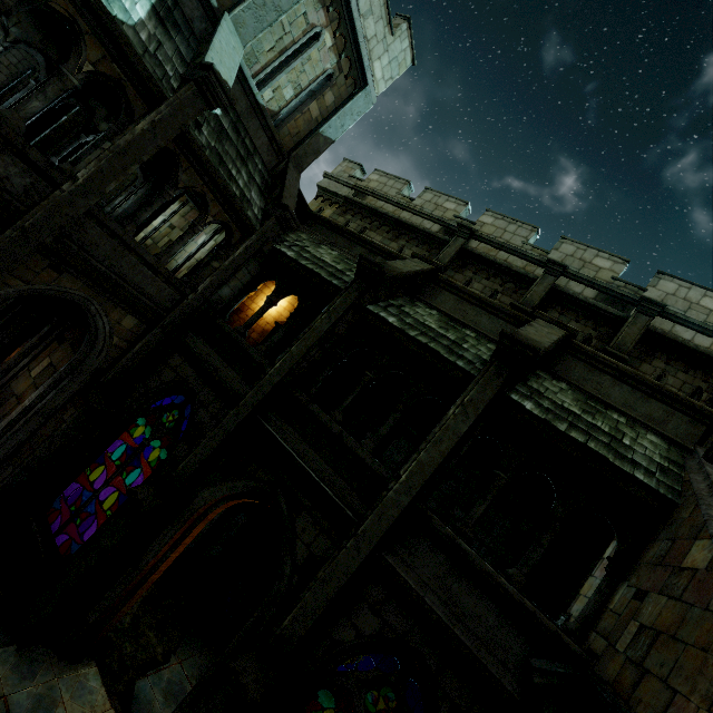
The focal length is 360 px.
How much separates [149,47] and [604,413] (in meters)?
10.4

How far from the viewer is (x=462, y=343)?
7641mm

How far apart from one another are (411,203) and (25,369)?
1439 centimetres

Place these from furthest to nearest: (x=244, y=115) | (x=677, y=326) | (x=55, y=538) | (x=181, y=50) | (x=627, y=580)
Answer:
(x=677, y=326) > (x=244, y=115) > (x=55, y=538) > (x=181, y=50) > (x=627, y=580)

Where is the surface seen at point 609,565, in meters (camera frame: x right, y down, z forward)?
(3.74, 3.09, 5.27)

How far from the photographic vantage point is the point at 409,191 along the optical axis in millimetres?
16078

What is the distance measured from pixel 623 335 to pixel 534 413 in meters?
6.14

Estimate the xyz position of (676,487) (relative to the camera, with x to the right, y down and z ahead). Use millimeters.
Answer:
(4776, 1952, 5316)

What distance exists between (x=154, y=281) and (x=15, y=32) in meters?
7.00

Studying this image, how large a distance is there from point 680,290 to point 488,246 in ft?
18.9

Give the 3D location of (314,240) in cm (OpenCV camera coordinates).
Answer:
(-126, -351, 1076)

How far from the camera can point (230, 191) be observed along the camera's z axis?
8.27 m

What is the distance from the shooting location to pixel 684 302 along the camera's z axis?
10359mm

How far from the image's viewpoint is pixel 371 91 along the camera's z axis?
1102 cm

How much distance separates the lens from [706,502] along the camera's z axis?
4535mm

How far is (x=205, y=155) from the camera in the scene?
7.51 m

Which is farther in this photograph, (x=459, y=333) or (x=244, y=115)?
(x=244, y=115)

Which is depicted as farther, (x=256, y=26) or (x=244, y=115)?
(x=244, y=115)

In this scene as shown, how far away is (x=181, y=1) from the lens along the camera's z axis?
23.1ft

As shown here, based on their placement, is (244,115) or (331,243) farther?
(331,243)

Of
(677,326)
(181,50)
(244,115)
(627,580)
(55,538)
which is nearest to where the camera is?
(627,580)

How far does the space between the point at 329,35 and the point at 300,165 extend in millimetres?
3211

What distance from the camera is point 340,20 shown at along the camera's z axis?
30.9 feet
